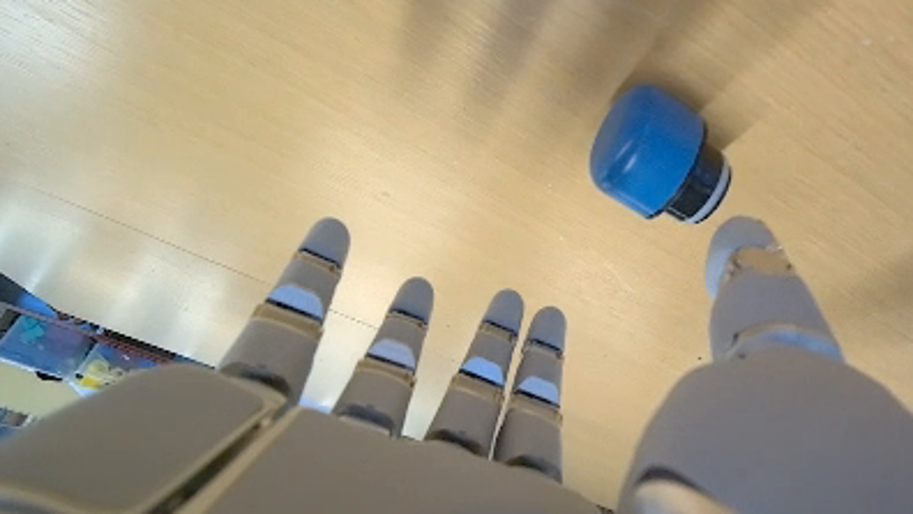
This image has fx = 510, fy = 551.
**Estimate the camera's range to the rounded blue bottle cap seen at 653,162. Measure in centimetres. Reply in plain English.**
The distance between the lens and the rounded blue bottle cap seen at 653,162 is 21 centimetres.

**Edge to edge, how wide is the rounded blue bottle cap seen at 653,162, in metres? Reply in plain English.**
The width of the rounded blue bottle cap seen at 653,162 is 0.06 metres.

